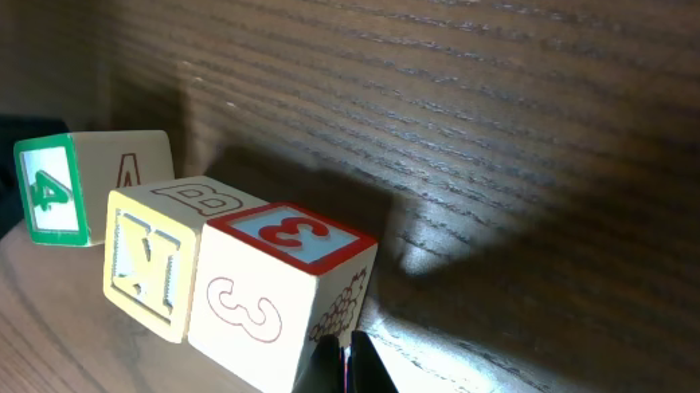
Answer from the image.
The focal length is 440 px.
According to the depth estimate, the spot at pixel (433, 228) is 9.9 centimetres from the camera.
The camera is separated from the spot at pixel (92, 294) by 16.7 centimetres.
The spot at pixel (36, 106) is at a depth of 16.5 centimetres.
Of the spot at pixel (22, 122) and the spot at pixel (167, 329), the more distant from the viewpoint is the spot at pixel (22, 122).
